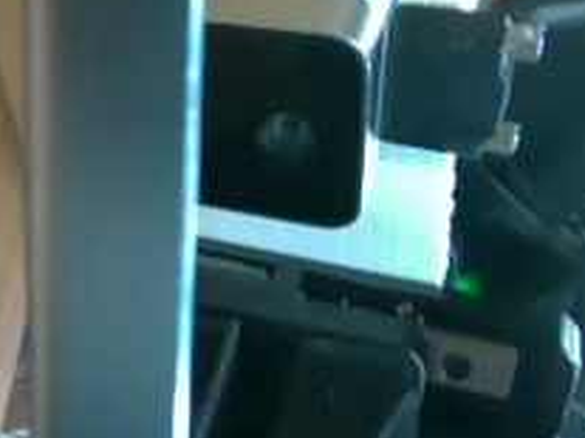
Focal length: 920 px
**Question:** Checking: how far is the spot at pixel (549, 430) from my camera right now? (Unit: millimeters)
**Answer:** 178mm

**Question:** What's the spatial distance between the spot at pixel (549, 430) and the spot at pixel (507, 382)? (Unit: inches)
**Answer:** 0.5in

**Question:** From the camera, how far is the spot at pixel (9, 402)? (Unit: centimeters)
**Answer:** 71.6cm

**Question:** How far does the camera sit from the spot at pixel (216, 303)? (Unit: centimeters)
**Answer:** 16.5cm

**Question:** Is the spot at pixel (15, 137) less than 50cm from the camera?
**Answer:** No

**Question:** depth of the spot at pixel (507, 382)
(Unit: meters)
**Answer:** 0.176m

